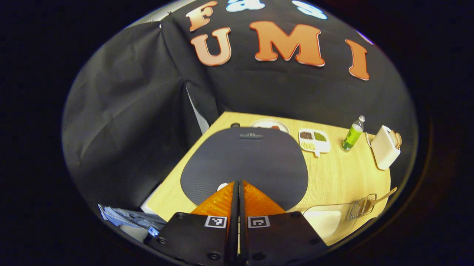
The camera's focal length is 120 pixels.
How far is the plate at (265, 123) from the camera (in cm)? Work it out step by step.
Actual span ≈ 18.2 cm
Endpoints: (254, 121), (287, 127)
Span in the image = √((287 - 254)² + (127 - 121)²) = 34 px
Distance from the camera = focal length × actual span / span in the image = 120 × 18.2 / 34 = 64.2 cm
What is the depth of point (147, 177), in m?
0.675
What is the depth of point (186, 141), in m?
1.067
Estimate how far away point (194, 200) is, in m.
0.143
